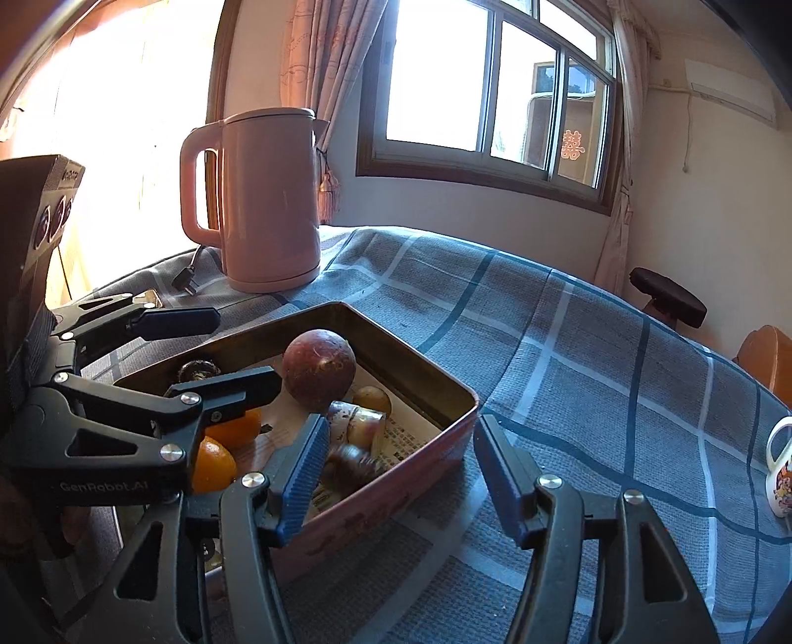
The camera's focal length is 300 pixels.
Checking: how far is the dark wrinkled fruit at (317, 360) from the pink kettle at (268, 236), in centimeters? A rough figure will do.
23 cm
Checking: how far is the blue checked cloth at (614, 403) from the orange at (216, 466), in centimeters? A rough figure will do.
31 cm
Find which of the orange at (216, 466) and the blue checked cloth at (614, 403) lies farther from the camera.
The blue checked cloth
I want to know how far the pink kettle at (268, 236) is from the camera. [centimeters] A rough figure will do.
32 cm
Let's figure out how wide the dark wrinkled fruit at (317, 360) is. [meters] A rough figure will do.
0.05 m
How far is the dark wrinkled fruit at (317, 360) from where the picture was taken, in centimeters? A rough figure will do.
17 cm
